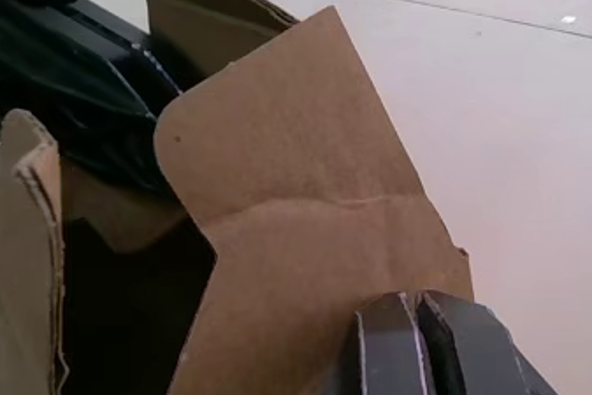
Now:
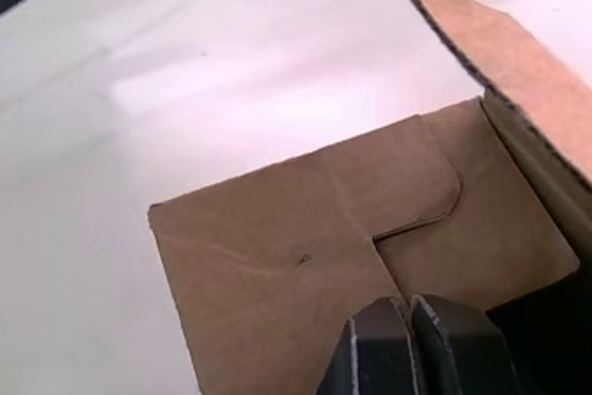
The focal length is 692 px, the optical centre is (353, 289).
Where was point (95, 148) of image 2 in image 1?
out of view
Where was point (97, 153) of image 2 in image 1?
out of view
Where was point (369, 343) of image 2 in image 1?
on the gripper
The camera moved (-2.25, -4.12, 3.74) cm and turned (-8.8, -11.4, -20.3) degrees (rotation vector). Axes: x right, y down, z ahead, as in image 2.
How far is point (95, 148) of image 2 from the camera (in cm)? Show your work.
Same point in image 1: out of view, so can't triangulate
Estimated depth ≈ 23.0 cm
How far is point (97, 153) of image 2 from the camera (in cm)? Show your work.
Same point in image 1: out of view, so can't triangulate
Estimated depth ≈ 22.8 cm
